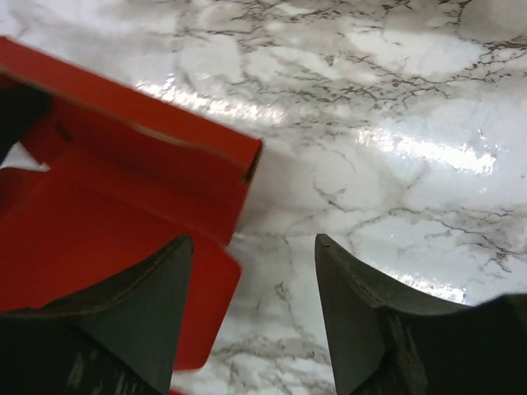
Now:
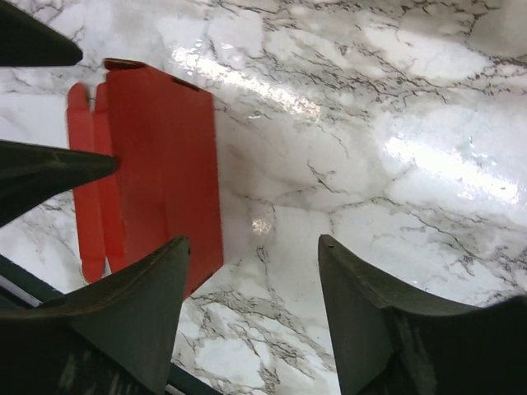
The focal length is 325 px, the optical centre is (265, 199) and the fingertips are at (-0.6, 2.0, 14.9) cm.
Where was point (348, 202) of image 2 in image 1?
[365, 219]
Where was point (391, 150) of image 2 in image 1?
[400, 156]
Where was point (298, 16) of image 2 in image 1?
[275, 32]
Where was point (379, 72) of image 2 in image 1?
[372, 77]
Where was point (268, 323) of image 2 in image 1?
[302, 365]
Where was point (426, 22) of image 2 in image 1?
[411, 18]
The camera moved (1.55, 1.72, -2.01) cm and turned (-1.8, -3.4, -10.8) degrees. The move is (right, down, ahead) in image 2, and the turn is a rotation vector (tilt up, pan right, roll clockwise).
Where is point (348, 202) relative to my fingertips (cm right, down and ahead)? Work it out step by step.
Same point in image 1: (365, 219)
Lens distortion: small
Corrected for the turn = (365, 219) rotated by (1.8, 3.4, 10.8) degrees = (381, 230)
Disparity in x = 381 − 348 = 33 px
Pixels from centre = 381 − 265 = 116 px
Depth = (focal length × move right − pixels from centre × move ahead) ÷ disparity = (325 × 1.55 − 116 × (-2.01)) ÷ 33 = (503.75 − (-233.16)) ÷ 33 = 736.91 ÷ 33 = 22.3 cm
Right of the camera = (x − centre x) × depth ÷ focal length = (348 − 265) × 22.3 ÷ 325 = 5.7 cm
Down from the camera = (y − centre y) × depth ÷ focal length = (202 − 199) × 22.3 ÷ 325 = 0.2 cm
Offset = (right, down, depth) − fingertips = (5.7, 0.2, 22.3) − (-0.6, 2.0, 14.9) = (6.3, -1.8, 7.4) cm
Between the fingers? no
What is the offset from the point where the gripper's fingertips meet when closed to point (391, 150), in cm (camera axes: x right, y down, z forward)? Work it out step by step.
Same point in image 1: (400, 156)
Lens distortion: small
Corrected for the turn = (400, 156) rotated by (1.8, 3.4, 10.8) degrees = (431, 173)
Disparity in x = 431 − 391 = 40 px
Pixels from centre = 431 − 265 = 166 px
Depth = (focal length × move right − pixels from centre × move ahead) ÷ disparity = (325 × 1.55 − 166 × (-2.01)) ÷ 40 = (503.75 − (-333.66)) ÷ 40 = 837.41 ÷ 40 = 20.9 cm
Right of the camera = (x − centre x) × depth ÷ focal length = (391 − 265) × 20.9 ÷ 325 = 8.1 cm
Down from the camera = (y − centre y) × depth ÷ focal length = (150 − 199) × 20.9 ÷ 325 = -3.2 cm
Offset = (right, down, depth) − fingertips = (8.1, -3.2, 20.9) − (-0.6, 2.0, 14.9) = (8.7, -5.2, 6.0) cm
Between the fingers? no
